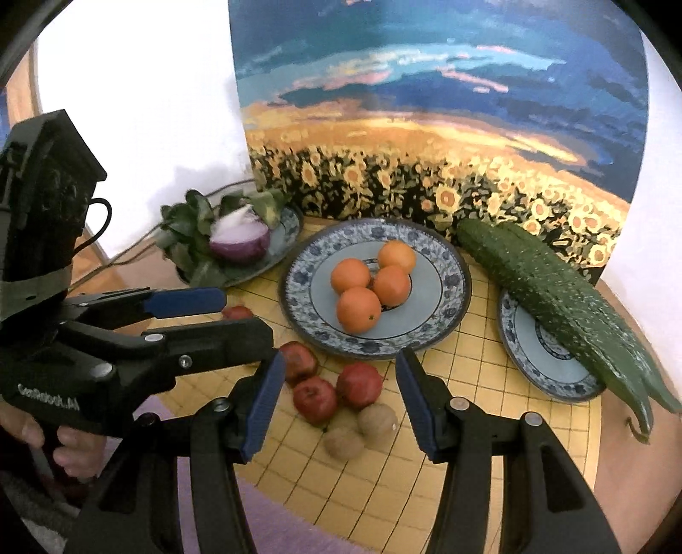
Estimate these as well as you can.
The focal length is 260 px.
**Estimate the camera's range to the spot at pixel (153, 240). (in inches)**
15.3 inches.

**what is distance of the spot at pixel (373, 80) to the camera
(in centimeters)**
20.4 centimeters.

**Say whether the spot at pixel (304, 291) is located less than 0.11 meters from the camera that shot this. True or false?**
False.

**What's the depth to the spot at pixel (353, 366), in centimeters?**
16.6 centimeters.

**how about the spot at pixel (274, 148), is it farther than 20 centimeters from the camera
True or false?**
True.

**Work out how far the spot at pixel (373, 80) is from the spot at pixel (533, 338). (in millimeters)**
288 millimeters.

